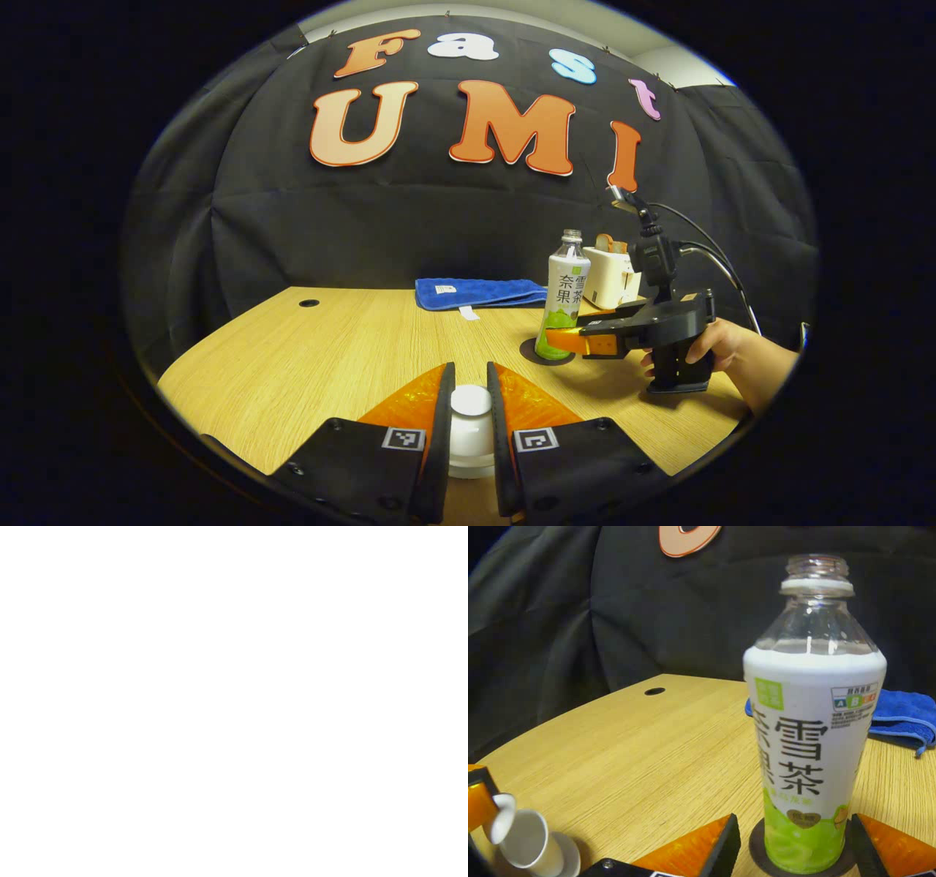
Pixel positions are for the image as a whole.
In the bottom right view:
distance from camera to the spot at pixel (690, 823) in centimeters? No need to be exact. Say it as you would aloud.

twenty centimetres

distance from camera to the dark round coaster near (758, 851) in centimeters? No need to be exact. Say it as you would aloud.

fifteen centimetres

distance from camera to the spot at pixel (715, 756) in centimeters? No need to be exact. Say it as you would aloud.

thirty-one centimetres

distance from camera to the spot at pixel (736, 609) in centimeters? No need to be exact. Say it as you would aloud.

fifty-eight centimetres

distance from camera to the spot at pixel (597, 601) in centimeters? No need to be exact. Say it as you would aloud.

seventy-seven centimetres

distance from camera to the spot at pixel (898, 667) in centimeters? No need to be exact. Say it as you would aloud.

thirty-three centimetres

camera distance: the spot at pixel (881, 776) less than the spot at pixel (881, 637)? Write 1 for yes and 0 for no.

1

Checking: how far is the dark round coaster near (758, 851) from the spot at pixel (881, 637) in centimeters? No need to be exact. Say it as you would aloud.

forty-two centimetres

